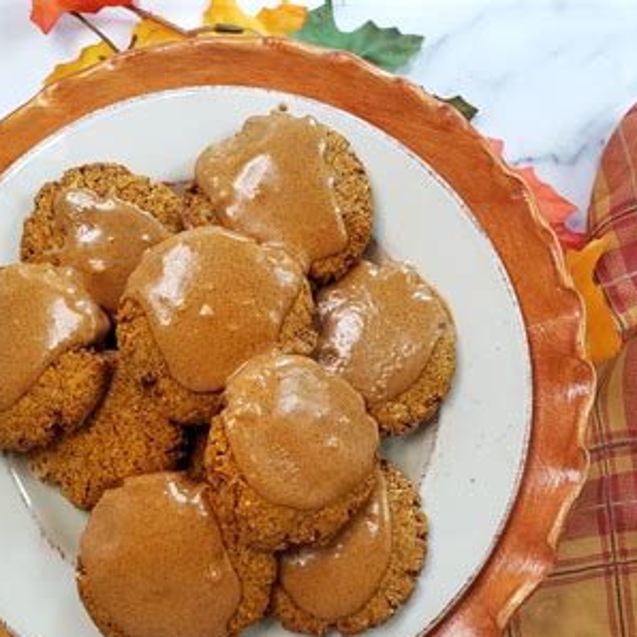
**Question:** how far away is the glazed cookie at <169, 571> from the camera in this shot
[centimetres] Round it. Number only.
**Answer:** 70

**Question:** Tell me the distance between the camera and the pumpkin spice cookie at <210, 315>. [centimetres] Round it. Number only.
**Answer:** 69

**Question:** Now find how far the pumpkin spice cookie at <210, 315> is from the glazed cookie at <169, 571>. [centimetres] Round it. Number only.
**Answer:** 11

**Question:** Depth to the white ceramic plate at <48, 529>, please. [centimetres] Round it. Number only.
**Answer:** 74

